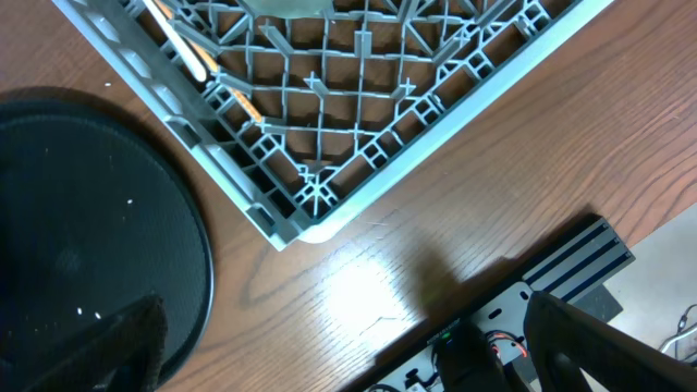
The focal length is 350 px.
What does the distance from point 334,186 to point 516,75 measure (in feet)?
0.673

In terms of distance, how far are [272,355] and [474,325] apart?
0.766ft

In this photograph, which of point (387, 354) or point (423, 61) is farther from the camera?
point (387, 354)

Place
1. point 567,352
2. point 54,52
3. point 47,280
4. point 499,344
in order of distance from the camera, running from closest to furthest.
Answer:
point 567,352, point 499,344, point 54,52, point 47,280

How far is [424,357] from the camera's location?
15.32 inches

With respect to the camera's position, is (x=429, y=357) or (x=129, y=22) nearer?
(x=129, y=22)

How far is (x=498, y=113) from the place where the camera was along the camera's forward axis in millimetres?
362

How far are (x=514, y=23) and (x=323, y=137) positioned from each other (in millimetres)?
214

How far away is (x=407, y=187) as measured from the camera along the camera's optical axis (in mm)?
379

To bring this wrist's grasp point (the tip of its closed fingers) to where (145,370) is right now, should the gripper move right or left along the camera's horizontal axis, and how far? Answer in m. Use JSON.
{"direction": "left", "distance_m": 0.048}

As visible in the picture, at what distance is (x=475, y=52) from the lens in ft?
1.104

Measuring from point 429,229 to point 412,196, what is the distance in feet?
0.135

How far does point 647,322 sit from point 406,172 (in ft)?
2.658

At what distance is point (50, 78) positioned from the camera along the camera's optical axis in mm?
377

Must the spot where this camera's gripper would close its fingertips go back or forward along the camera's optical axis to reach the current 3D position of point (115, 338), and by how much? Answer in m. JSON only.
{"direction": "back", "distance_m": 0.020}

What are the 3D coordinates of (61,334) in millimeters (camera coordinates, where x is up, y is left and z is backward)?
(-169, 342, -421)

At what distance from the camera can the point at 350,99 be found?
0.359 m

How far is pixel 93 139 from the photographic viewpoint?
38.0cm

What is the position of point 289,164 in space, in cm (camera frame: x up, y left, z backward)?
(3.1, 5.9, -37.3)

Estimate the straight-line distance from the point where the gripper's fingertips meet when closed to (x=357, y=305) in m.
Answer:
0.323

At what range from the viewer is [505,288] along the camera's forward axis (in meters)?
0.367

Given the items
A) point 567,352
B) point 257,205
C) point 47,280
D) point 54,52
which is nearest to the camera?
point 567,352

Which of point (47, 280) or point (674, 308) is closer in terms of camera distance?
point (47, 280)

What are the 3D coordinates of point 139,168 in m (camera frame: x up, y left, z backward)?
(0.029, 0.224, -0.383)

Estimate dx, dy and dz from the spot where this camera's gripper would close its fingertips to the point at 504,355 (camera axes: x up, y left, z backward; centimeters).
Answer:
(-8.9, -12.3, -17.6)

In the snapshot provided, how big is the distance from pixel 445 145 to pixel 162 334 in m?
0.328

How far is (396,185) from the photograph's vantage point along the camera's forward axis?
0.379 m
